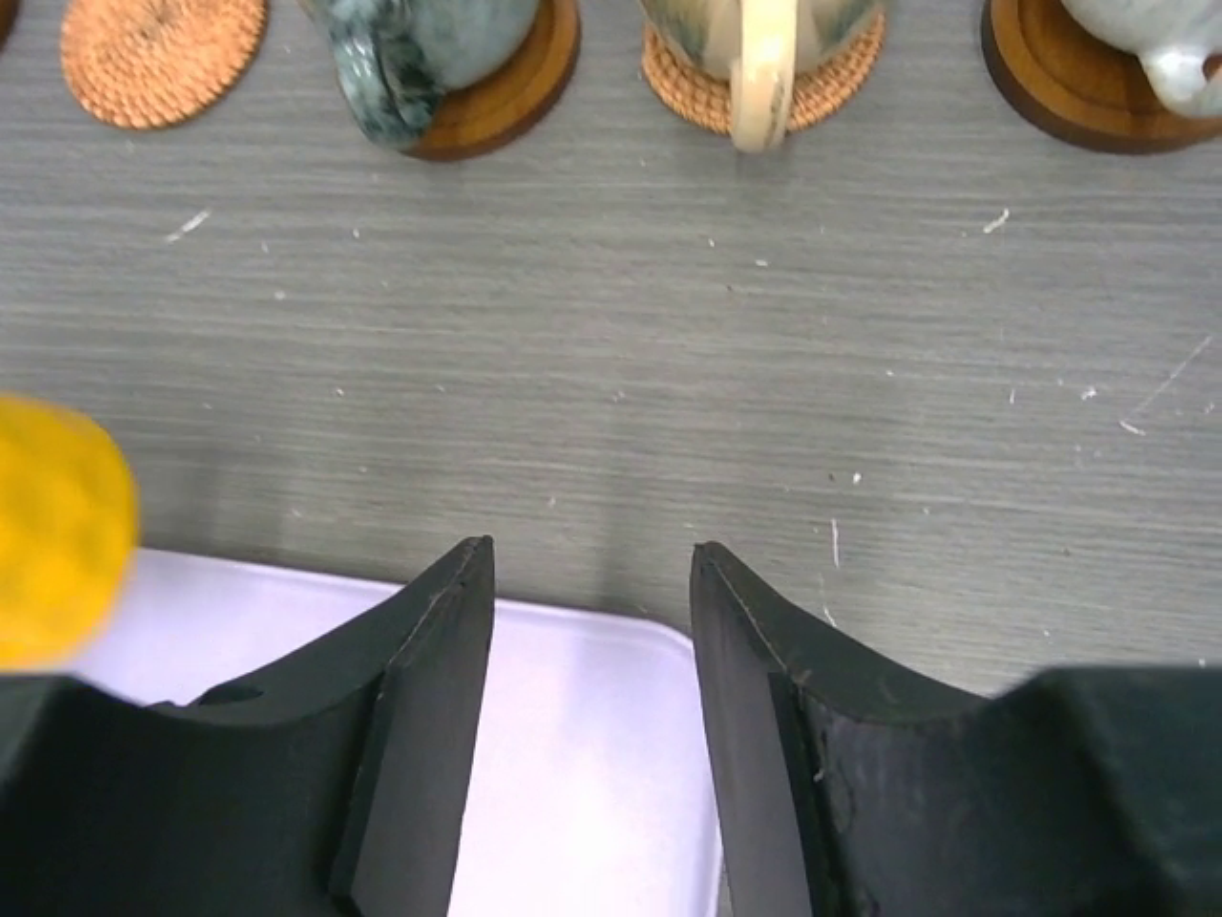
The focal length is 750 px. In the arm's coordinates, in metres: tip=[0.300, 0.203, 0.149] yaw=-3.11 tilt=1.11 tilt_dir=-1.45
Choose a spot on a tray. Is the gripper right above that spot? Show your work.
Tray: at (592, 810)
Where the gripper would land: (657, 595)
Error right in the picture ≈ -0.024 m
Error up in the picture ≈ -0.074 m
Picture right, in the arm's axes = (cos(yaw), sin(yaw)) = (cos(-3.11), sin(-3.11)) = (-1.000, -0.032)
Picture up, in the arm's axes = (-sin(yaw), cos(yaw)) = (0.032, -1.000)
Move = error right × picture right + error up × picture up = -0.024 × (-1.000, -0.032) + (-0.074) × (0.032, -1.000) = (0.022, 0.075) m
New position = tip + move = (0.300, 0.203) + (0.022, 0.075) = (0.322, 0.278) m
Length of the move = √(0.022² + 0.075²) = 0.078 m
Lined up (within 0.02 m)? 0.078 ≥ 0.02, so no
